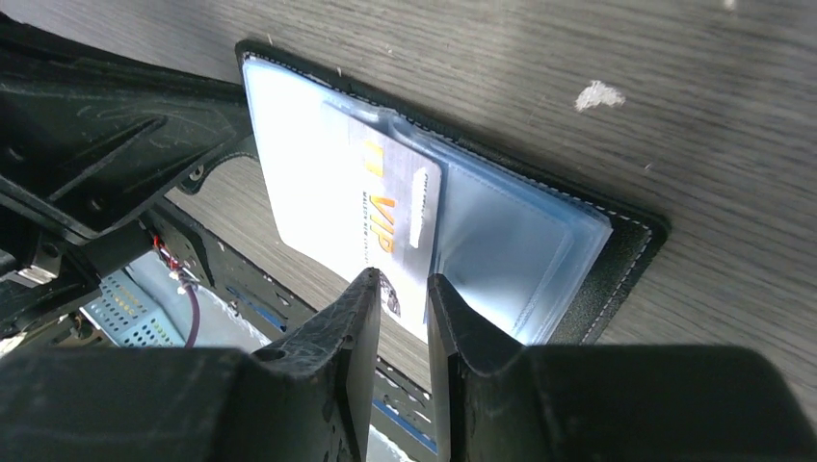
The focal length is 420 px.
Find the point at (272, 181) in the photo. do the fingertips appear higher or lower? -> lower
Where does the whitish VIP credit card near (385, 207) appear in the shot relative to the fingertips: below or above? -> above
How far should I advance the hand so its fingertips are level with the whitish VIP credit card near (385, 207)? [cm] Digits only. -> 2
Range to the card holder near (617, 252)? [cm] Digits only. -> 11
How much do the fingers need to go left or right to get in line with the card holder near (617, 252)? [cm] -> 6 to the right
